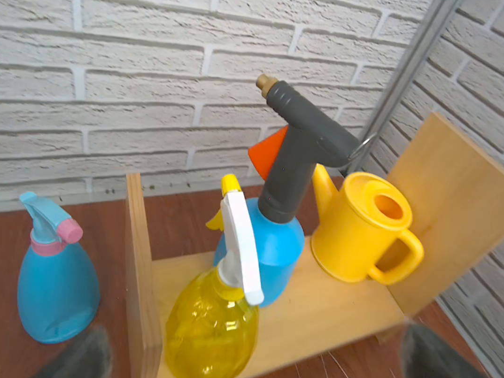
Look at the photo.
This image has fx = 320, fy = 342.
Compute the distance along the gripper's forward axis from the finger tips to the light-blue spray bottle at (59, 288). No need to be exact. Reply in plain English.

The approach-axis offset between the TCP and the light-blue spray bottle at (59, 288) is 18 cm.

Still short of the yellow spray bottle at (212, 332) after the jaws advance 20 cm straight ahead? Write 1 for yes and 0 for no.

0

For alignment with the yellow spray bottle at (212, 332), would you move the gripper left or right? Reply in plain English.

Aligning the TCP with the yellow spray bottle at (212, 332) requires a shift to the left.

Need depth of the shelf rack at (327, 323) from the camera. No need to be exact. Reply in plain English.

From where the picture was taken, the shelf rack at (327, 323) is about 40 cm away.

Left or right: which way must the jaws travel to line up with the shelf rack at (327, 323)? Reply in plain English.

In this image, the shelf rack at (327, 323) sits on the gripper's right.

